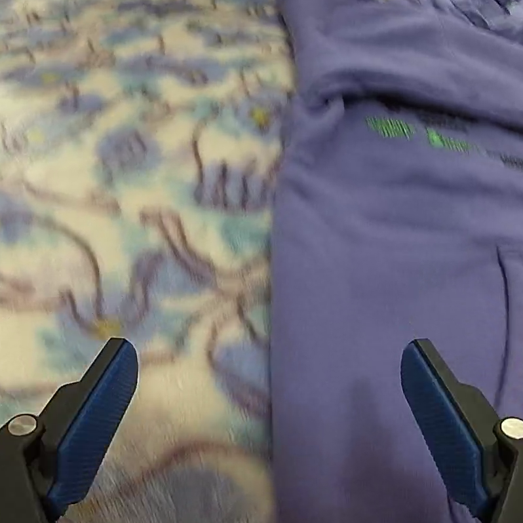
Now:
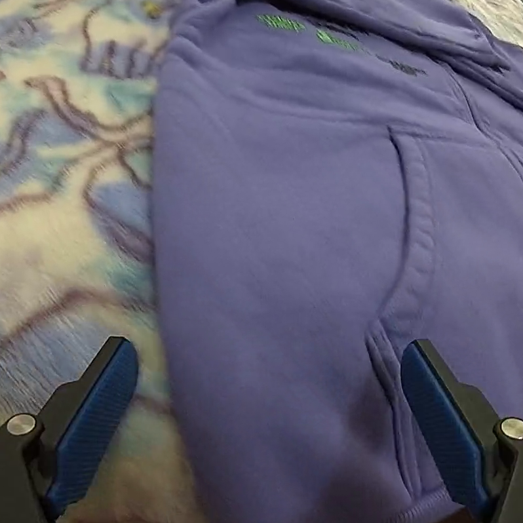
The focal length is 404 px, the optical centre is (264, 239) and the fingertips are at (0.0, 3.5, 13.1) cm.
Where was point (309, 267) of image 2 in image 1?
[408, 427]
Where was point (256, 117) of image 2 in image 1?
[367, 255]
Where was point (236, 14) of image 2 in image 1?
[346, 122]
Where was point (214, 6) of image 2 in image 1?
[324, 121]
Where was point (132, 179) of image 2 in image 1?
[252, 337]
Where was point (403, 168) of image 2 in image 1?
[508, 300]
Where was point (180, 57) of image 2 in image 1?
[294, 190]
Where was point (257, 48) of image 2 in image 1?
[368, 162]
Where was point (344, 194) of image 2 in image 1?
[448, 344]
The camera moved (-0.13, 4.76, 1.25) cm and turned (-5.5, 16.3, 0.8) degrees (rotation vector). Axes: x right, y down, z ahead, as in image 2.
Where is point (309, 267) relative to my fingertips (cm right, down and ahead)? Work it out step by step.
Match in image 1: (408, 427)
Lens distortion: too large to triangulate
Estimated depth ~ 13.7 cm
Right of the camera = (x - centre x) * depth / focal length = (309 - 264) * 13.7 / 404 = 1.5 cm
Down from the camera = (y - centre y) * depth / focal length = (267 - 239) * 13.7 / 404 = 0.9 cm
Offset = (right, down, depth) - fingertips = (1.5, 0.9, 13.7) - (0.0, 3.5, 13.1) = (1.5, -2.6, 0.6) cm
Would the fingertips close on that exact spot? no
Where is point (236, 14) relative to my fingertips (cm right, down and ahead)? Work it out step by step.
Match in image 1: (346, 122)
Lens distortion: too large to triangulate
Estimated depth ~ 23.6 cm
Right of the camera ~ -1.8 cm
Down from the camera ~ -14.8 cm
Offset = (right, down, depth) - fingertips = (-1.8, -14.8, 23.6) - (0.0, 3.5, 13.1) = (-1.8, -18.3, 10.5) cm
Would the fingertips close on that exact spot? no
